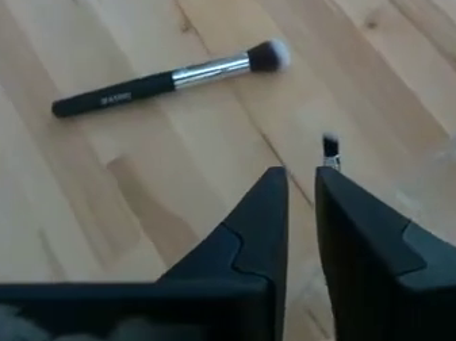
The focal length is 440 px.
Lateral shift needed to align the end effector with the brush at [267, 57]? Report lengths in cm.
left by 1.1
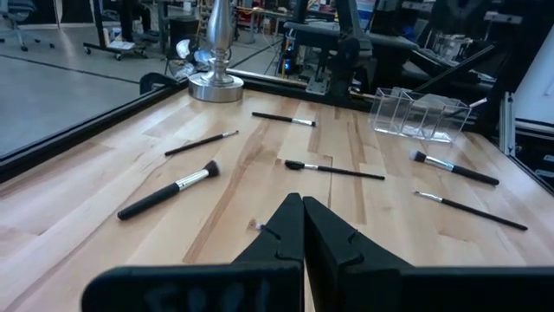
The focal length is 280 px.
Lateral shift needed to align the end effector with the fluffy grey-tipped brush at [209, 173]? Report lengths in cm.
left by 9.3
